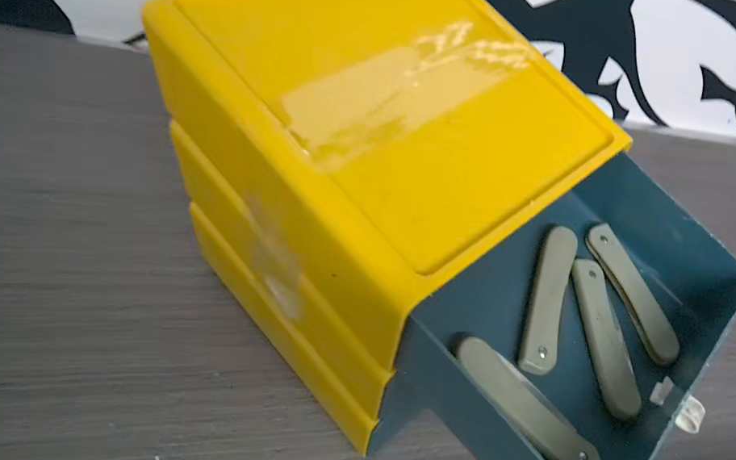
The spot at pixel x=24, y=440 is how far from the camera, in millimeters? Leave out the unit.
422
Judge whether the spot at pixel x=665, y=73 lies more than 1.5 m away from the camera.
No
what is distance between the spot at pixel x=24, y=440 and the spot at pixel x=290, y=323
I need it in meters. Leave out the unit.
0.180
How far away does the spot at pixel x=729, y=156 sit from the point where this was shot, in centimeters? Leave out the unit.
66.6
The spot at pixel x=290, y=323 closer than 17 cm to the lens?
No
